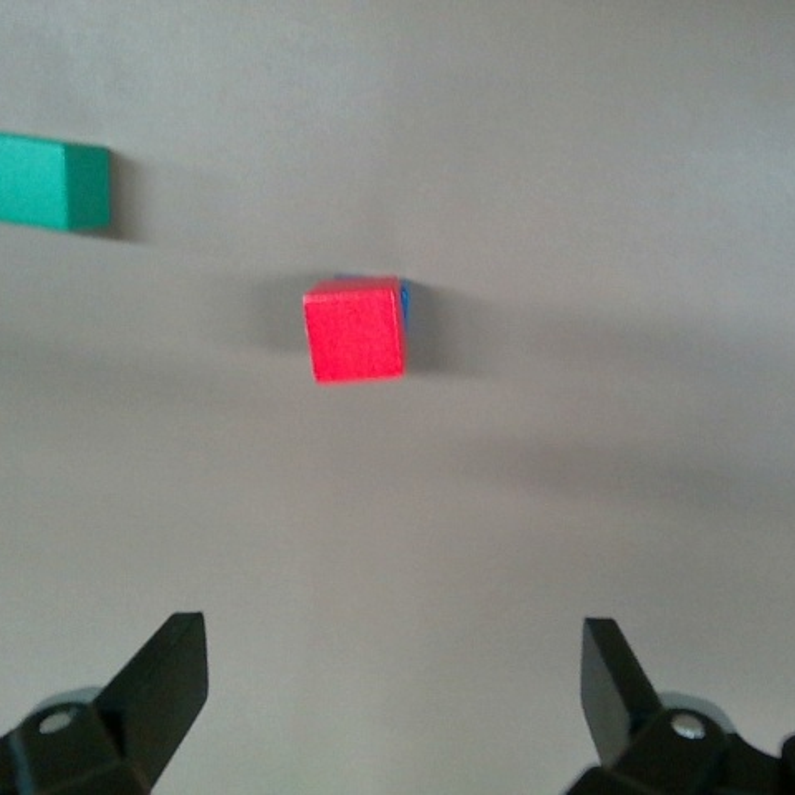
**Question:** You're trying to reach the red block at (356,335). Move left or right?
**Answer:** Left

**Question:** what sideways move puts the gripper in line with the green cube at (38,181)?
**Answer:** Left 21.7 cm

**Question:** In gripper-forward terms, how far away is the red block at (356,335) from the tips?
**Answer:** Approx. 20.6 cm

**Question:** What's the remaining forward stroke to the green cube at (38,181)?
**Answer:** Approx. 22.0 cm

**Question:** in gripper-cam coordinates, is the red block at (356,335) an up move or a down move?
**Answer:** Up

